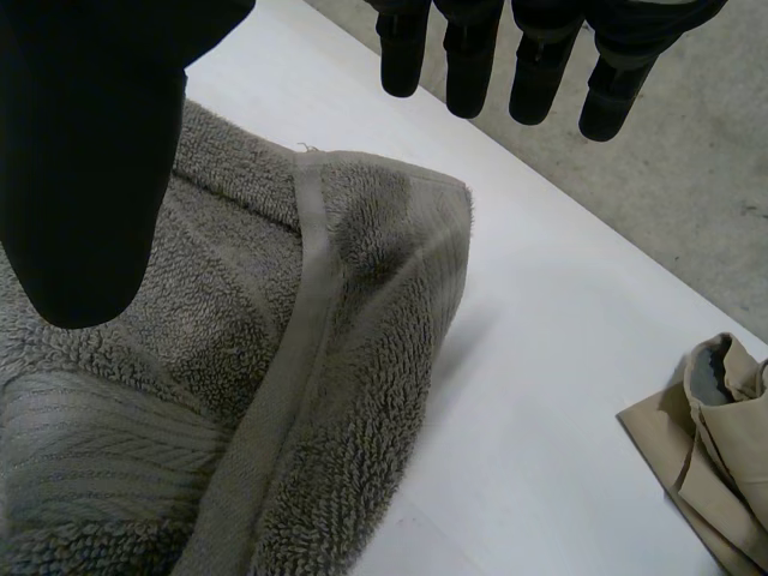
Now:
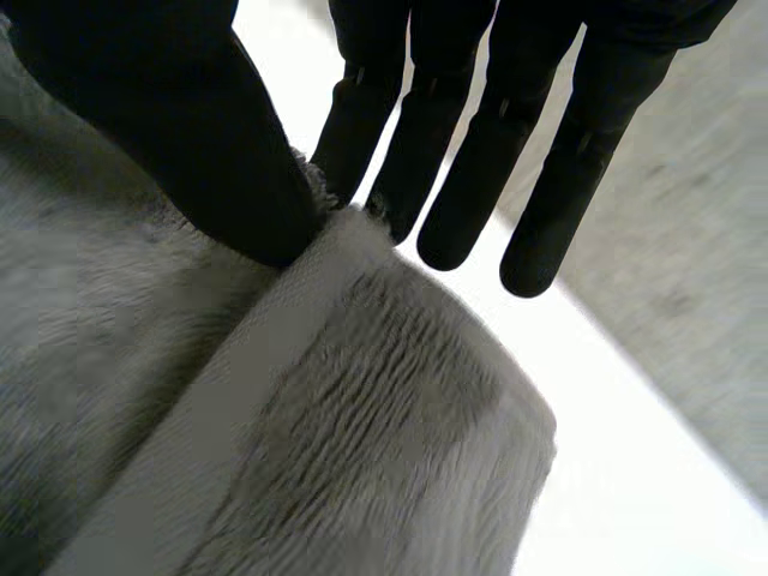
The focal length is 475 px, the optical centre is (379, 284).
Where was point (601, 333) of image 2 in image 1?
[536, 169]
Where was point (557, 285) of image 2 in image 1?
[494, 140]
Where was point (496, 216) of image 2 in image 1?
[434, 95]
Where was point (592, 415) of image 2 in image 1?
[532, 220]
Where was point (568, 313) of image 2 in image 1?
[506, 159]
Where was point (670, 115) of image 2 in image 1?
out of view
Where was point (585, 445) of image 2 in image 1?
[528, 236]
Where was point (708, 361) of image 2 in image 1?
[616, 169]
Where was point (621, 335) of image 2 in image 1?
[550, 167]
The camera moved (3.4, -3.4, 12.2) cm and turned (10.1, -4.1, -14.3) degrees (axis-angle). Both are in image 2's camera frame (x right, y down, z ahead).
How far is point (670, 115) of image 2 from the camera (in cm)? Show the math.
Match in image 1: out of view, so can't triangulate
Depth by eye ≈ 46.6 cm
